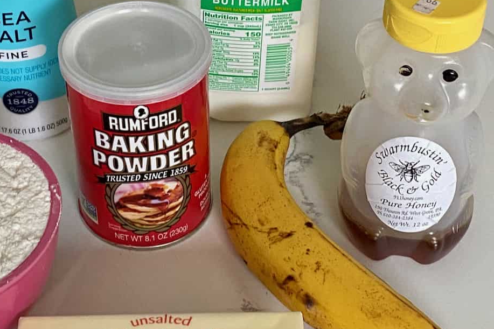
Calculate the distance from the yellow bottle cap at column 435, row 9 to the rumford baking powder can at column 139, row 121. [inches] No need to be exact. 5 in
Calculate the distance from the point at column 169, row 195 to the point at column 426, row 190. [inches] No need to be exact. 5 in
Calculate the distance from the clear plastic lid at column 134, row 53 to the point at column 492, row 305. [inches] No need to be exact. 8 in
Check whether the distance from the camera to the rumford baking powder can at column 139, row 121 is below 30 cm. No
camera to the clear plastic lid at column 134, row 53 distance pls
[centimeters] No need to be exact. 61 cm
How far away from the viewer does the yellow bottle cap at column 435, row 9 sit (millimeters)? 553 mm
